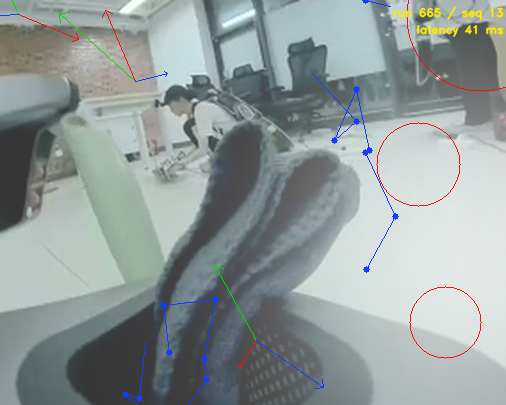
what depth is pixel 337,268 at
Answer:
About 0.61 m.
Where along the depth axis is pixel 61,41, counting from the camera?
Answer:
About 3.04 m.
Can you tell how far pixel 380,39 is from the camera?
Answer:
About 2.78 m.
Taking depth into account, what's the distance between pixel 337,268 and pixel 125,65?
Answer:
About 4.92 m.
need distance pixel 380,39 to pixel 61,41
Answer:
About 4.62 m.
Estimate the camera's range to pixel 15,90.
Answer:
About 0.11 m.
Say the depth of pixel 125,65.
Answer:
About 4.02 m.
